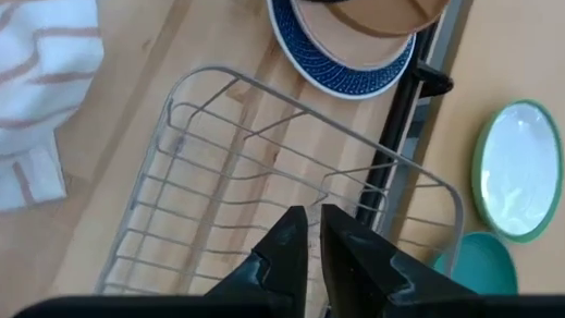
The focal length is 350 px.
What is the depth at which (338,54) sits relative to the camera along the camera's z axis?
414 millimetres

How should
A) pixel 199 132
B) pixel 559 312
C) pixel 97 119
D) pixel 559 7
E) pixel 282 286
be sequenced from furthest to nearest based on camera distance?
pixel 559 7
pixel 199 132
pixel 97 119
pixel 282 286
pixel 559 312

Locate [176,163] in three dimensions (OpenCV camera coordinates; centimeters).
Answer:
(-11.3, 0.5, 37.6)

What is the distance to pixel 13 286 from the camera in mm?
308

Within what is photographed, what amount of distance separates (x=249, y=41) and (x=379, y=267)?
38.3 centimetres

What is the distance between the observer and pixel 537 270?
70.4cm

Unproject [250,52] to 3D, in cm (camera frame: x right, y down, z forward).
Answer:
(-3.7, -12.3, 41.3)

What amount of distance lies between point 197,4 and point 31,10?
0.177m

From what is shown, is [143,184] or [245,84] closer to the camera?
[143,184]

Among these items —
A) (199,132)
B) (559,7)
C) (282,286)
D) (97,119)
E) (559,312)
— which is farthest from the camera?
(559,7)

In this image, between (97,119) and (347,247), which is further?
(97,119)

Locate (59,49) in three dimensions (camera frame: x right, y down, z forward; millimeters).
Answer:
(-151, -74, 235)

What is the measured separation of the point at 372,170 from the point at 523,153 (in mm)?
345

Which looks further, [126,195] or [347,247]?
[126,195]

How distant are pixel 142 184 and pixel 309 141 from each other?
20.9 centimetres

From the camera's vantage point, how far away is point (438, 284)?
0.060m

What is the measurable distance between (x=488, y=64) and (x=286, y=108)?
41.0 cm

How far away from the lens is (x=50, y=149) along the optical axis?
0.312 metres

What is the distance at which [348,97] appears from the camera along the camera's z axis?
1.462 feet

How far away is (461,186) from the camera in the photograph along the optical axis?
59.8cm

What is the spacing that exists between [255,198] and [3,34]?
0.275 m

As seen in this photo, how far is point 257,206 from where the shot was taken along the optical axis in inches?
16.51

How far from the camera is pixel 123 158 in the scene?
1.148 ft
